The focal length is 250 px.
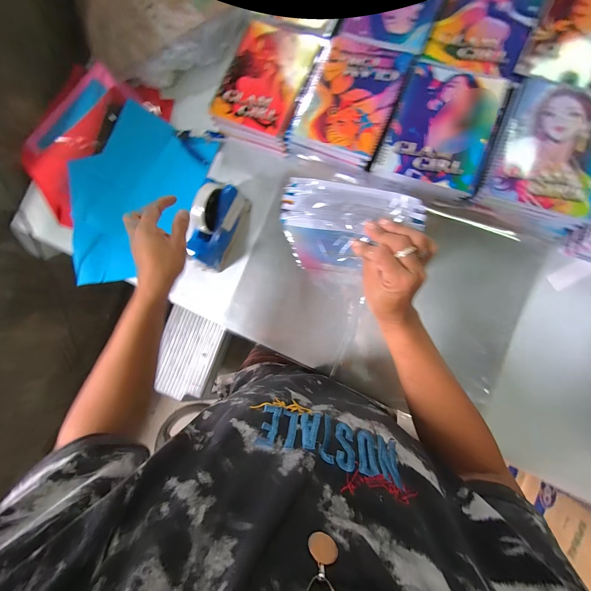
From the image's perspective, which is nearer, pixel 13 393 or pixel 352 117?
pixel 352 117

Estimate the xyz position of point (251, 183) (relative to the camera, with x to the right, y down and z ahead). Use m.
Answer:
(-0.091, -0.230, 0.514)

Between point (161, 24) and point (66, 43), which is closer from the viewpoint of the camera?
point (161, 24)

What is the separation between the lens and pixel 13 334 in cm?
80.9

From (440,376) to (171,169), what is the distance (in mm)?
639

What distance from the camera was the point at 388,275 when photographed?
255mm

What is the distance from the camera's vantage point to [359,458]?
21.9 centimetres

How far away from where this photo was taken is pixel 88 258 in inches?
21.15

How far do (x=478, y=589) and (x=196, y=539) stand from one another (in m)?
0.17

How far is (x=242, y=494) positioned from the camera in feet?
0.55

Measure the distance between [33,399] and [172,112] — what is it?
3.764ft

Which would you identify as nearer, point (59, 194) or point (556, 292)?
point (556, 292)

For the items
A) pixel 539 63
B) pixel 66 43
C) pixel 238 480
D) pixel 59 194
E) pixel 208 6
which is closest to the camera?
pixel 238 480

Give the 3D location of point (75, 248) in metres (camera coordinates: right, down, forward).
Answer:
(-0.470, -0.101, 0.534)

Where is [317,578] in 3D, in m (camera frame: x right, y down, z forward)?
(0.012, 0.150, 0.132)

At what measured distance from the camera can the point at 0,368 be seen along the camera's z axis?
82.0cm

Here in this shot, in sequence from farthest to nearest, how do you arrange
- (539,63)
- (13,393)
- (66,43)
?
1. (13,393)
2. (66,43)
3. (539,63)

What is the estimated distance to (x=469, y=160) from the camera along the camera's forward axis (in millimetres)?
399

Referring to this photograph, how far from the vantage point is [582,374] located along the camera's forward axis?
1.302 ft

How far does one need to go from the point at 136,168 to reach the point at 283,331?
0.48m

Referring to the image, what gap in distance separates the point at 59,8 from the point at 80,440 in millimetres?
951

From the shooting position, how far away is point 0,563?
0.414 feet

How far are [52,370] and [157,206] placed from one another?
107.4cm
